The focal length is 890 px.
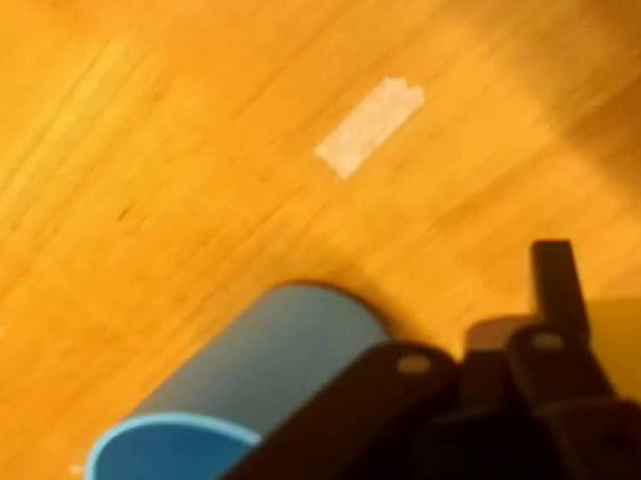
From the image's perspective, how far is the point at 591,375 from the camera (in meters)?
0.112

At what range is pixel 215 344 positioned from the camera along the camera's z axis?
0.948ft

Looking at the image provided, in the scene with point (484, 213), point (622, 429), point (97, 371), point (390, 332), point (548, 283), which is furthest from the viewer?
point (97, 371)

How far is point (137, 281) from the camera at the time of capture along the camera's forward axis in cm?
34.3

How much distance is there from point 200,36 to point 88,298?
4.77 inches

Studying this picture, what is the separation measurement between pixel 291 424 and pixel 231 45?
0.632 ft

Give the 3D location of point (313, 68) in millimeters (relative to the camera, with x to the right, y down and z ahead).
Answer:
(-1, -52, 275)

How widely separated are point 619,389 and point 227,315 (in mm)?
213

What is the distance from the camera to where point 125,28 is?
0.293 m

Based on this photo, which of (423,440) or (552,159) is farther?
(552,159)

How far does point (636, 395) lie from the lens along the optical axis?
0.450 ft

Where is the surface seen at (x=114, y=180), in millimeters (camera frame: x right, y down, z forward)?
(-68, -21, 324)

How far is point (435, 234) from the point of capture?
28.8 centimetres

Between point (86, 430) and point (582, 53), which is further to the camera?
point (86, 430)

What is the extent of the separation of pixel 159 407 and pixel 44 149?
0.117 meters

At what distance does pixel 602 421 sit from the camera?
0.312 ft

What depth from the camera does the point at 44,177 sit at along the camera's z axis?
0.335m

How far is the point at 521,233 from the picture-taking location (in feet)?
0.905

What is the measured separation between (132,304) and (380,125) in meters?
0.128

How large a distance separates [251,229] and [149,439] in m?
0.074

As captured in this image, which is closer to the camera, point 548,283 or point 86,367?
point 548,283

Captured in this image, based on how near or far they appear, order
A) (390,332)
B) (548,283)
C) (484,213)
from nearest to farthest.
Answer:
(548,283), (484,213), (390,332)

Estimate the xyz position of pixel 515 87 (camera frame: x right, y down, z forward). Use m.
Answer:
(0.056, -0.045, 0.254)
